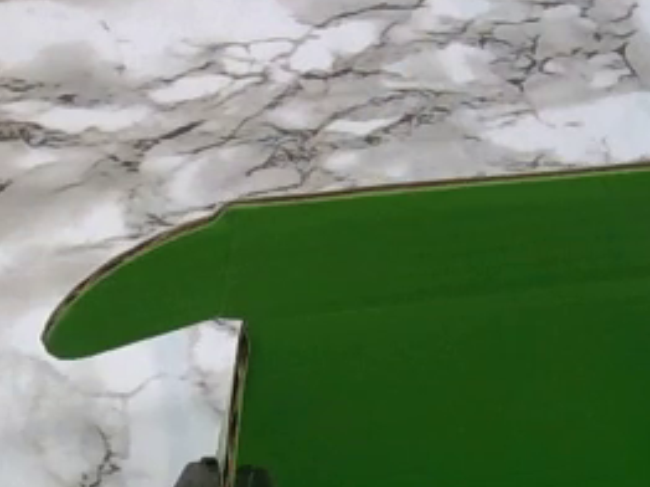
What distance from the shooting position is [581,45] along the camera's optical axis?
323mm

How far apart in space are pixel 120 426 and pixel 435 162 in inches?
4.72

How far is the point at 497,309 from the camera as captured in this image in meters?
0.140

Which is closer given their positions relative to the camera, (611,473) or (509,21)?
(611,473)

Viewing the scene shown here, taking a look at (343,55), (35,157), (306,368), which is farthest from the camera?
(343,55)

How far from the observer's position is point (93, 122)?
27.0cm

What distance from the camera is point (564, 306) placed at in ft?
0.468

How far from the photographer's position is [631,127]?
12.02 inches

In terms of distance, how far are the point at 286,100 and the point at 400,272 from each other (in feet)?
0.540

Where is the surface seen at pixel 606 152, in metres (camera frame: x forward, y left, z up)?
(0.298, -0.083, 0.026)

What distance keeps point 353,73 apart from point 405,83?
16mm

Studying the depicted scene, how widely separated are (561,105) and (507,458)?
153 millimetres

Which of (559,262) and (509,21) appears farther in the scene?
(509,21)

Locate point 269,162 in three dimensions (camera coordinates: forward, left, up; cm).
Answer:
(27.2, 1.6, 2.2)

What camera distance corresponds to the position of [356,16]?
0.313 metres

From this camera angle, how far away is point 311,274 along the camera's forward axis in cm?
12.7

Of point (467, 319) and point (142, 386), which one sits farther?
point (142, 386)

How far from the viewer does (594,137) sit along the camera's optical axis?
300mm

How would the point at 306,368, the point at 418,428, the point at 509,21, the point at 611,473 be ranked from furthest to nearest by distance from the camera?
the point at 509,21 → the point at 611,473 → the point at 418,428 → the point at 306,368

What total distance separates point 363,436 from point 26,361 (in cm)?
9.7

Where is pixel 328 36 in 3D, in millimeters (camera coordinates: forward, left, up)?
(305, -1, 62)

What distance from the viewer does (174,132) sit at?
27.2 cm
